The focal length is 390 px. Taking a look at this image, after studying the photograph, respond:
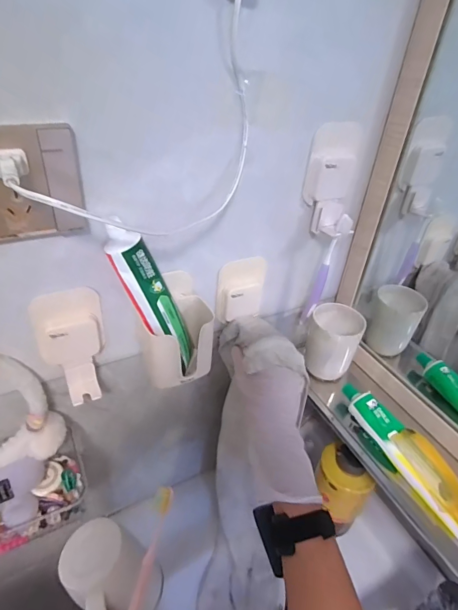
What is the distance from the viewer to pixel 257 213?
1.484ft

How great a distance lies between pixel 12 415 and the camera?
455 millimetres

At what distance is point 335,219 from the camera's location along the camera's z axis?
1.577ft

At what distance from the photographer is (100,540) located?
1.388 ft

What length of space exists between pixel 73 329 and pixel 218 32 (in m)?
0.31

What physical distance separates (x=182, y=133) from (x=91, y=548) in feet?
1.44

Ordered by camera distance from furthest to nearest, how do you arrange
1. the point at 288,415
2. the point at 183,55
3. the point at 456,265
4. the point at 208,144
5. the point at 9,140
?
1. the point at 456,265
2. the point at 288,415
3. the point at 208,144
4. the point at 183,55
5. the point at 9,140

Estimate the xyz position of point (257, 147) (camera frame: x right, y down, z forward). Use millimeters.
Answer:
(29, -163, 404)

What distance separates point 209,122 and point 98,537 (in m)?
0.45

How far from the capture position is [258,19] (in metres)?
0.34

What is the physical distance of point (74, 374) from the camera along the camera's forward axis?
17.09 inches

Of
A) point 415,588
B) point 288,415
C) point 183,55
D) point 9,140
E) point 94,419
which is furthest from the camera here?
point 415,588

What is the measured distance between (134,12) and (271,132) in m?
0.16

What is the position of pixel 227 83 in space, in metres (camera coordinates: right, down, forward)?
(-0.001, -0.201, 0.354)

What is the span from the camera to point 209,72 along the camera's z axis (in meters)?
0.34

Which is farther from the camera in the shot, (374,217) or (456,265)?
(456,265)

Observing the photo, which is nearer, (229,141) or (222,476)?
(229,141)

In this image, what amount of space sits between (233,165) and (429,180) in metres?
0.31

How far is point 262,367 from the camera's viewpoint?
44.9cm

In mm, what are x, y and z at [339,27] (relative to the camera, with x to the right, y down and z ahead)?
(105, -264, 372)

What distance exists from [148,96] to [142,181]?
0.07 metres

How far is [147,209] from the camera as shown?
0.38m
